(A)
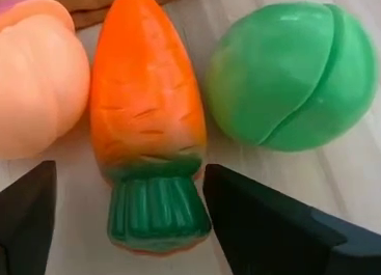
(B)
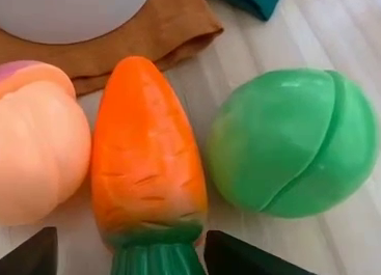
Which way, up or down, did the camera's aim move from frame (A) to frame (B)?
Up

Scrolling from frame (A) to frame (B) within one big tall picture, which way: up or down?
Up

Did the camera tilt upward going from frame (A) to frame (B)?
Yes

